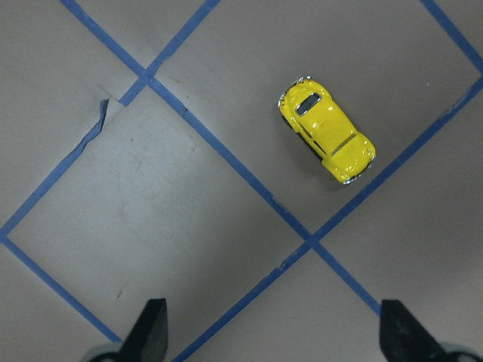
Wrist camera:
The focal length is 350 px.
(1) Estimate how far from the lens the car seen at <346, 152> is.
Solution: It's 33.3 centimeters away.
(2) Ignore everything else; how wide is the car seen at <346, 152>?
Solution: Best guess: 4.3 centimeters.
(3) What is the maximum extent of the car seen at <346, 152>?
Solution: Around 11.0 centimeters, longest side.
